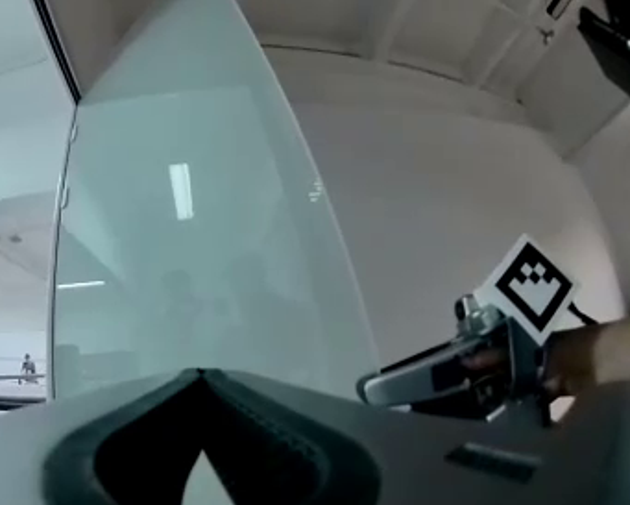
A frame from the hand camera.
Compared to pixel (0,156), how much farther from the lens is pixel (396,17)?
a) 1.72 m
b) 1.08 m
b
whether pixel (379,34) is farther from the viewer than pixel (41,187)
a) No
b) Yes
b
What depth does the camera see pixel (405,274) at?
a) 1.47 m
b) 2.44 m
a
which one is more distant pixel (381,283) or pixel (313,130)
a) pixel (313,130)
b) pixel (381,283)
a
